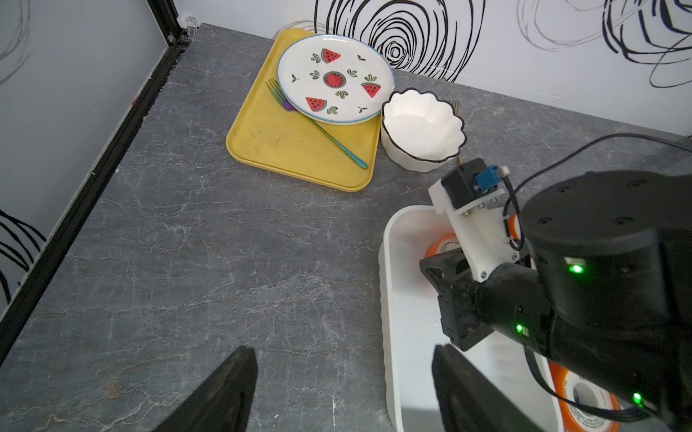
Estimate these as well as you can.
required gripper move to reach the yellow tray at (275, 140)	Left: 10.7 cm, up: 1.9 cm, forward: 32.8 cm.
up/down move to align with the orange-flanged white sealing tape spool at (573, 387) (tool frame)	Down: 20.3 cm.
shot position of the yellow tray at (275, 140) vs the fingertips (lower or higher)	Higher.
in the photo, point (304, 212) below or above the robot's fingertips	Above.
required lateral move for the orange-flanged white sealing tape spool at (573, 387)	Right.
